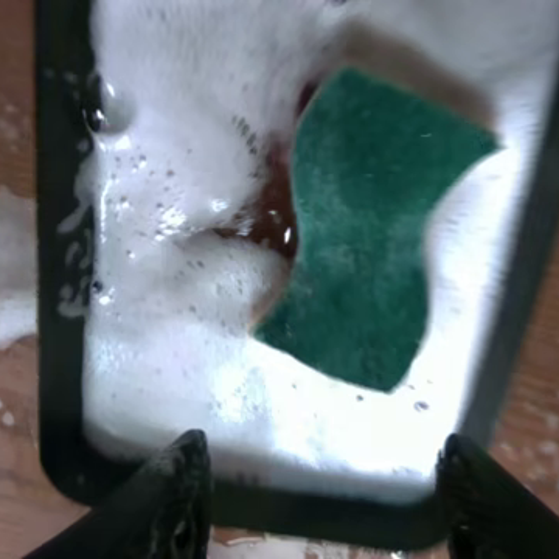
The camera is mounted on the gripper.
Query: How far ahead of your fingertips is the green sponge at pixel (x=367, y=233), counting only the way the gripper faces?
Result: 11.0 centimeters
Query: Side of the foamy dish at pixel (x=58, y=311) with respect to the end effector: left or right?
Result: left
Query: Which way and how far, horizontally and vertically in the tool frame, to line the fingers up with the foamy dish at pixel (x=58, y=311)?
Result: left 11.3 centimeters, down 3.4 centimeters
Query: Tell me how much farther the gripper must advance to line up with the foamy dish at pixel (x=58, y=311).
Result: 11.5 centimeters
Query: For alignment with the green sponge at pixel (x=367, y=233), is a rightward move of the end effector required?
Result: yep
